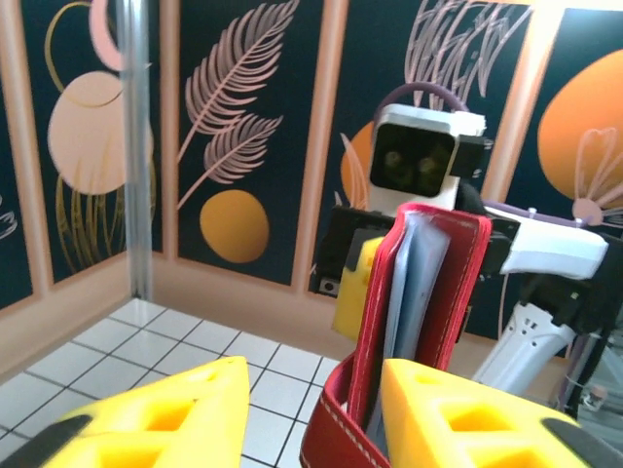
Prompt: What's the camera's distance to the surface at 257,360, in centimeters? Roughly is fine.
Response: 82

Prompt: For the log: distance between the surface at 293,315 and the surface at 174,185, in centimeters? Roughly is fine.
Response: 42

Prompt: Checking: how far is the surface at 319,378 from my camera right now, in centimeters? Roughly is fine.
Response: 79

